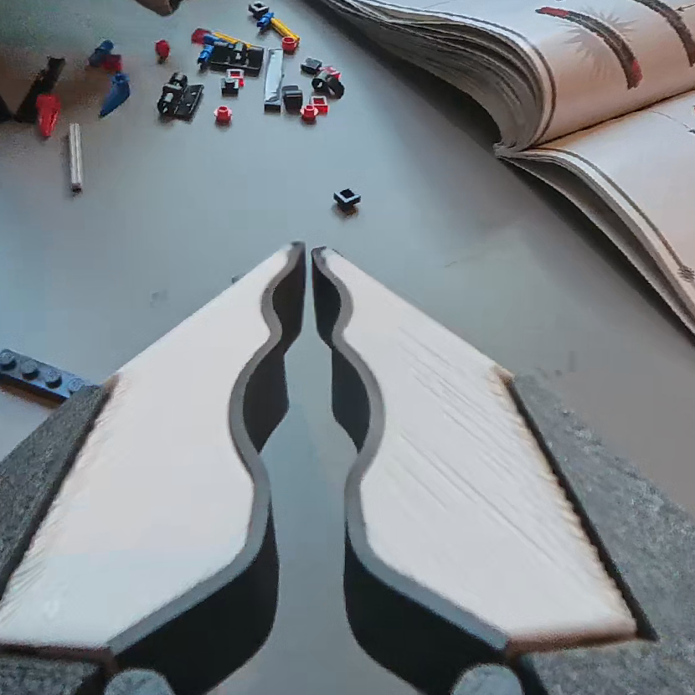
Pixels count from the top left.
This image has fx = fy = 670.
Q: Quick one: depth of the spot at pixel (228, 667)? Give it in cm.
A: 7.6
Q: Distance of the spot at pixel (477, 207) from the lens? Give it in cm.
A: 27.9
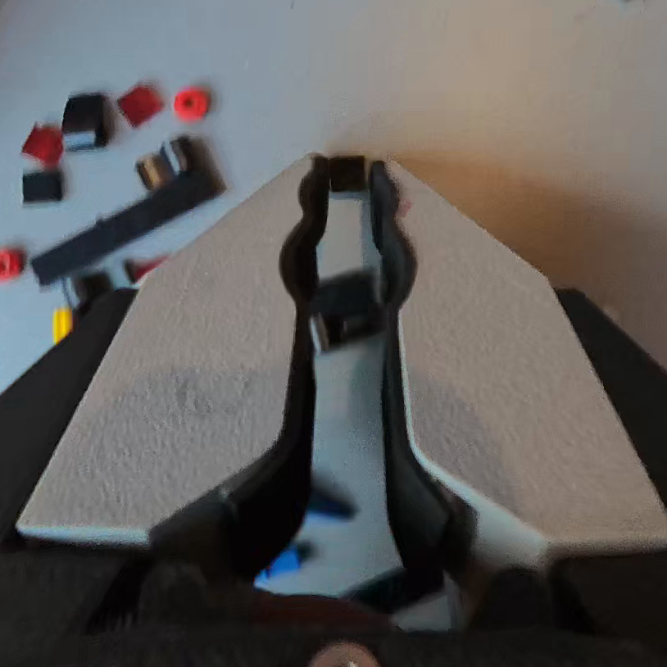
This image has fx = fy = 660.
Q: Quick one: depth of the spot at pixel (254, 563)? Give it in cm.
A: 8.0
Q: Distance of the spot at pixel (440, 369) from the lens? Give it in cm.
A: 8.4
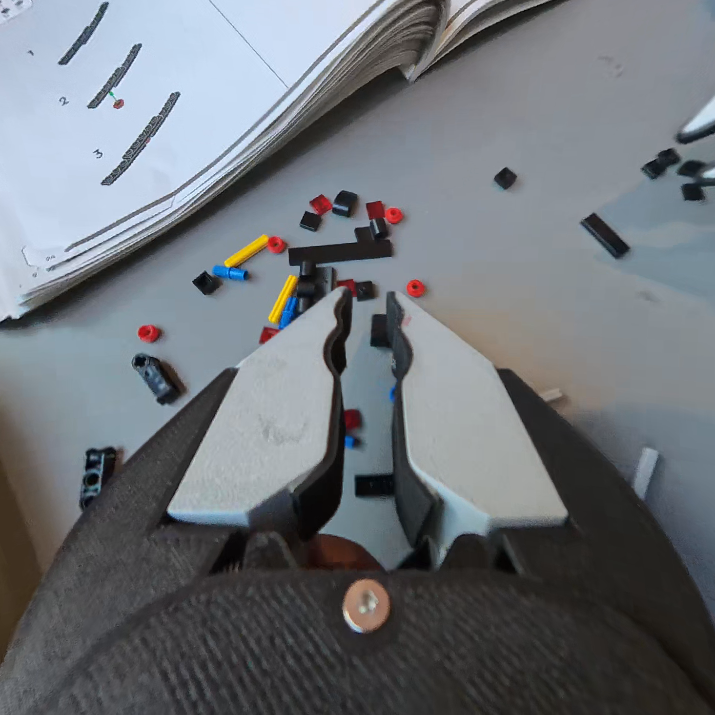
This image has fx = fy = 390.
Q: Quick one: depth of the grey table @ (547, 302)? Give it in cm.
A: 17.5
Q: Distance of the spot at pixel (429, 494) from the lens? Give it in cm.
A: 7.0
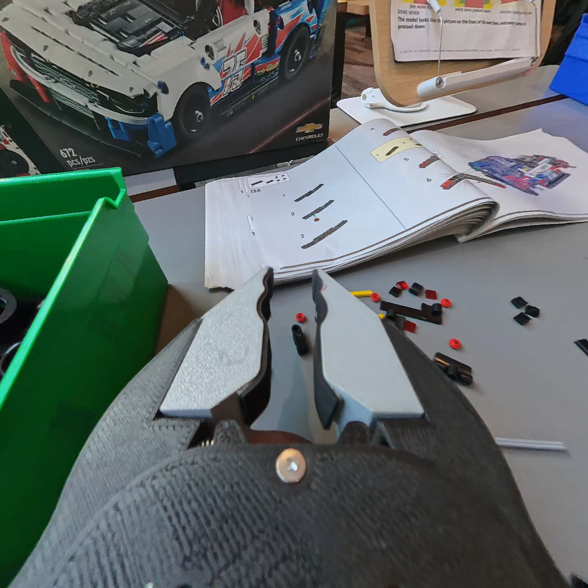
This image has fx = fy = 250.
Q: Quick one: depth of the short black pin connector @ (299, 339)? Give it in cm.
A: 18.6
Q: Distance of the black beam @ (410, 310) from the lens? Give it in cm.
A: 20.5
